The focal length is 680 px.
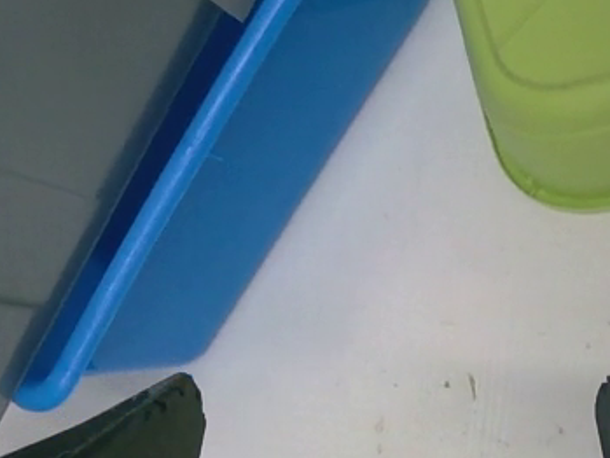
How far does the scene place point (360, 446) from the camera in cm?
41.3

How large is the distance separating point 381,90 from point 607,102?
200 millimetres

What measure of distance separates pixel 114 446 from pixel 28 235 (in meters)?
0.29

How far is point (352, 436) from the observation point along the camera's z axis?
419 mm

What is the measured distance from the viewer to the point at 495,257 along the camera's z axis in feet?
1.27

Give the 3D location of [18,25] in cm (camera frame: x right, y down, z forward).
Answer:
(-11.9, -8.4, 31.7)

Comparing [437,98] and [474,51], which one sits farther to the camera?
[437,98]

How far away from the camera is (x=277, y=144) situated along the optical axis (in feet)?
1.39

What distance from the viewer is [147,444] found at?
4.71 inches

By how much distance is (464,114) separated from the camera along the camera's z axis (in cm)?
42.5

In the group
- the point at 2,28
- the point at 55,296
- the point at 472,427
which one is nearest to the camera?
the point at 2,28

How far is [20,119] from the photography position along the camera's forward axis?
343mm

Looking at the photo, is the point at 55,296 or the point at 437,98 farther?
the point at 437,98

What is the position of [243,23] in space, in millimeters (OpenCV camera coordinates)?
(-30, -105, 375)

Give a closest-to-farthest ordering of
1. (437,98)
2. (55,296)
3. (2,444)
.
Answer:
(55,296), (437,98), (2,444)

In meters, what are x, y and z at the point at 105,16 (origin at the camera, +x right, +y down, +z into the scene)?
(-0.088, -0.094, 0.335)

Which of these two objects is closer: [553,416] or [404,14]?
[553,416]

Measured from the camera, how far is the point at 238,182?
41.8 centimetres

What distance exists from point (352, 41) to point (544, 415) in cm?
24.6

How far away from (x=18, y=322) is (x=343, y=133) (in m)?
0.23

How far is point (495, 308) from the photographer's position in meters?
0.38

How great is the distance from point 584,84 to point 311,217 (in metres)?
0.23

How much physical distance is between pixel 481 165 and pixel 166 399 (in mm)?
316
